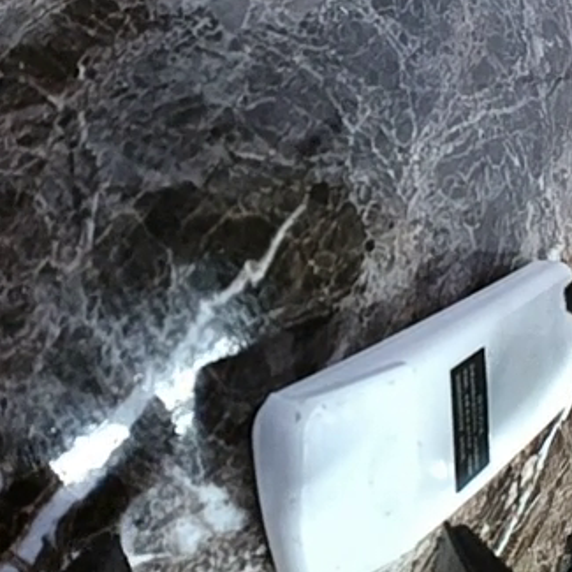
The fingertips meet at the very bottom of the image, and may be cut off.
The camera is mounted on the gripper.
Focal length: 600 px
the black label left-right relation to gripper: right
jaw tips to the black label forward along the gripper's axis (inches): 2.2
